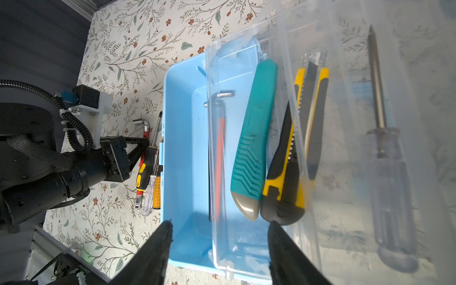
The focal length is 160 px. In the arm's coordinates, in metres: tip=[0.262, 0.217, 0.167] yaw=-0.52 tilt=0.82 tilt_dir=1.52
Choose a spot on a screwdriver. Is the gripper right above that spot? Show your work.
Screwdriver: at (388, 177)
Spot straight below the gripper: (249, 210)
Error right in the picture ≈ 0.095 m
Error up in the picture ≈ 0.028 m
Picture right, in the arm's axes = (cos(yaw), sin(yaw)) = (cos(-0.52), sin(-0.52)) = (0.868, -0.497)
Picture up, in the arm's axes = (-sin(yaw), cos(yaw)) = (0.497, 0.868)
Move = error right × picture right + error up × picture up = 0.095 × (0.868, -0.497) + 0.028 × (0.497, 0.868) = (0.096, -0.023) m
New position = tip + move = (0.262, 0.217) + (0.096, -0.023) = (0.358, 0.194) m
Length of the move = √(0.096² + (-0.023)²) = 0.099 m
Lined up (within 0.02 m)? 0.099 ≥ 0.02, so no
